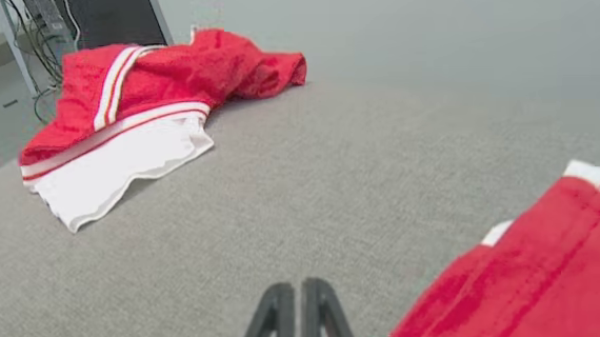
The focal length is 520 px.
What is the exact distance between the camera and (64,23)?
1.588 m

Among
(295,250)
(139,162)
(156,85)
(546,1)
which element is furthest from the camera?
(546,1)

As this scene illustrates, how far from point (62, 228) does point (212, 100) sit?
0.159 m

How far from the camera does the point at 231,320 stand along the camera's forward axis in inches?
8.55

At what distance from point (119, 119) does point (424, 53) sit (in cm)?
43.1

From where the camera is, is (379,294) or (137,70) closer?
(379,294)

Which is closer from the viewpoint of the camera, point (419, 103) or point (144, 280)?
point (144, 280)

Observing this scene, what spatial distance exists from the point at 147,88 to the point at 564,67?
0.450 m

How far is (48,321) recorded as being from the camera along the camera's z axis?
0.822ft

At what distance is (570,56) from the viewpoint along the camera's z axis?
0.589 m

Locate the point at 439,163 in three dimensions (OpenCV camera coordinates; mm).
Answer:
(76, -2, 290)

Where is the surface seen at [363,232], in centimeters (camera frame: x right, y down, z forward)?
(3.0, 3.1, 24.8)

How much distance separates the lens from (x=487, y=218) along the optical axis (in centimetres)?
23.8

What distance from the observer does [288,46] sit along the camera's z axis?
0.849 metres

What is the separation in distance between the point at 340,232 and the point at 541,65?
1.527ft

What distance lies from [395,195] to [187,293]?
11.6 centimetres

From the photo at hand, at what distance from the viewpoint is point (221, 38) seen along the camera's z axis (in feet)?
1.473

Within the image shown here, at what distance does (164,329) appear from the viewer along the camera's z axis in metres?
0.223

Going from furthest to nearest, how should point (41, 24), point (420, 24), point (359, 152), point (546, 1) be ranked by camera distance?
point (41, 24), point (420, 24), point (546, 1), point (359, 152)

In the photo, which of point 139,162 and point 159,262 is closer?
point 159,262

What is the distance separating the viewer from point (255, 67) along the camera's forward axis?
426 millimetres

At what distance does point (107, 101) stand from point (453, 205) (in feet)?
0.934

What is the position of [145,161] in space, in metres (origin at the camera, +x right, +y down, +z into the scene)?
(-0.106, -0.004, 0.359)
